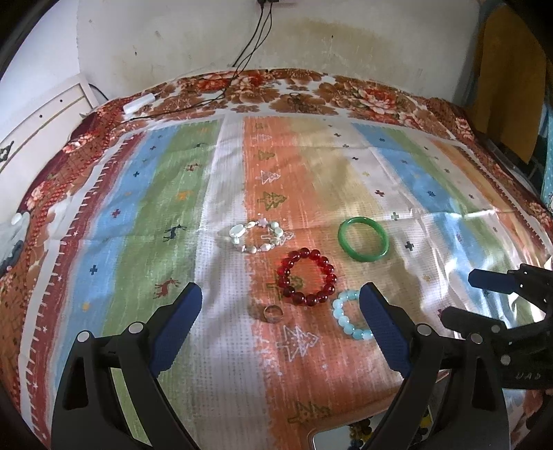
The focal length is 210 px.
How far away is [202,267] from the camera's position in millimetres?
237

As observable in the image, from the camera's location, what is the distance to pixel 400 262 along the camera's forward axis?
255 millimetres

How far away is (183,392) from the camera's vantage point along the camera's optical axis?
0.139 meters

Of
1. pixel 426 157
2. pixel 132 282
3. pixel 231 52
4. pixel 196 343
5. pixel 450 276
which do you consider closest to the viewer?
pixel 196 343

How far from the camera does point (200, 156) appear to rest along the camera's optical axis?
39.2cm

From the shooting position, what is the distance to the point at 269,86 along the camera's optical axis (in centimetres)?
68.9

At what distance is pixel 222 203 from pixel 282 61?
0.788m

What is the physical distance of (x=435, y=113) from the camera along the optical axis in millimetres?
722

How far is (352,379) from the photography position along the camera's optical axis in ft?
0.534

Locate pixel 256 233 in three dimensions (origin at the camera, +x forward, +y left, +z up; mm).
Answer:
(278, 31, -6)

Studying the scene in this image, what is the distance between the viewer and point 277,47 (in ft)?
2.130

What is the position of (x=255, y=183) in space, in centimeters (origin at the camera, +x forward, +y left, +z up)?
(34.5, 4.1, 7.4)

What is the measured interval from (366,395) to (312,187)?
12.09 inches

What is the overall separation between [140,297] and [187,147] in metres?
0.342

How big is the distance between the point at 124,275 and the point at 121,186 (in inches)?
8.52

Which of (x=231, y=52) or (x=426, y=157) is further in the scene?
(x=231, y=52)

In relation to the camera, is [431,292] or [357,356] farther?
[431,292]
